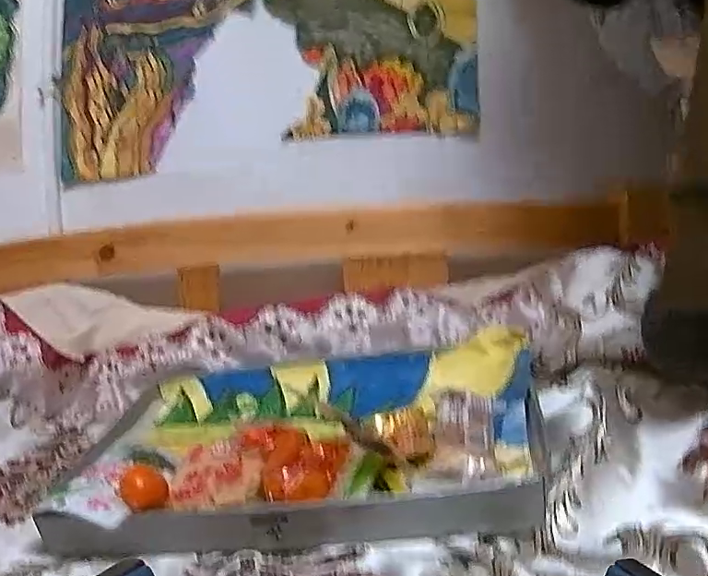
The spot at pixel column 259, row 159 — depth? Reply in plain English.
The distance from the camera to the spot at pixel column 259, row 159 is 82 cm.
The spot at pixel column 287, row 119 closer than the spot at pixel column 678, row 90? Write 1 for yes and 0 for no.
0
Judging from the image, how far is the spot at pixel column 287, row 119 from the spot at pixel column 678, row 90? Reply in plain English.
The real-world distance between the spot at pixel column 287, row 119 and the spot at pixel column 678, row 90 is approximately 45 cm.
